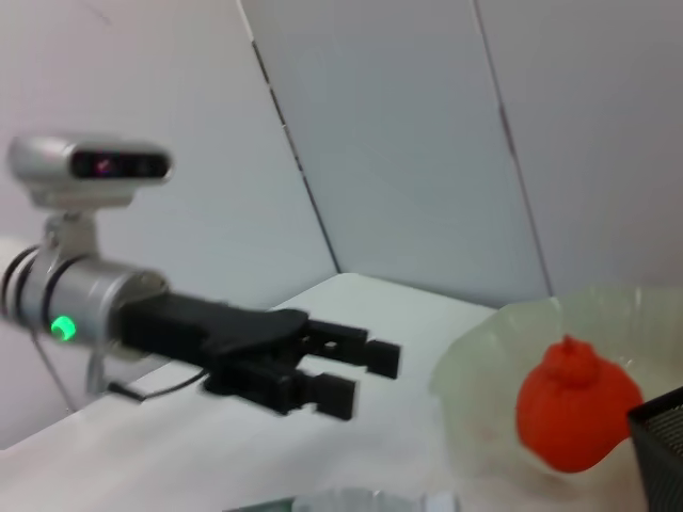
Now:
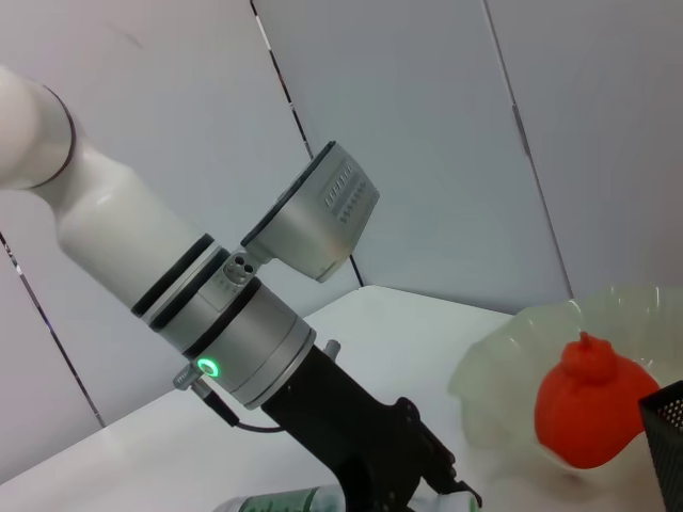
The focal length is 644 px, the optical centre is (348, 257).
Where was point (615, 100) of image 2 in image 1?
[603, 100]
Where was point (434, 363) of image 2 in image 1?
[414, 357]
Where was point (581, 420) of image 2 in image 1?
[563, 424]
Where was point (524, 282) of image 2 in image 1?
[504, 276]
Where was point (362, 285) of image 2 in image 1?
[339, 271]
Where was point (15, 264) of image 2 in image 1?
out of view
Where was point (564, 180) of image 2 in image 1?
[548, 178]
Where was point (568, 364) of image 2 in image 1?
[550, 367]
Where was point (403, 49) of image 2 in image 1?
[388, 38]
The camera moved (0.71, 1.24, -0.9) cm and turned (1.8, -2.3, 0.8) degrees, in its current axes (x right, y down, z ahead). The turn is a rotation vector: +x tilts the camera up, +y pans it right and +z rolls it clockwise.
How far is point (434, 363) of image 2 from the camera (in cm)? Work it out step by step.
Same point in image 1: (414, 357)
Lens distortion: small
With the camera's turn undone = (414, 357) rotated by (-1.8, 2.3, -0.8) degrees = (442, 377)
Disparity in y = 377 - 363 = 14 px
Pixels from centre = 377 - 257 = 120 px
Depth = (focal length · move down - pixels from centre · move ahead) / disparity = (644 · 1.24 - 120 · (-0.9)) / 14 = (798.56 - (-108)) / 14 = 906.56 / 14 = 64.8 cm
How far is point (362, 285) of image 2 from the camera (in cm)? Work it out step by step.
Same point in image 1: (339, 271)
Lens distortion: small
With the camera's turn undone = (339, 271) rotated by (-1.8, 2.3, -0.8) degrees = (365, 291)
Disparity in y = 291 - 285 = 6 px, too small to triangulate
Depth by eye ≈ 99.3 cm
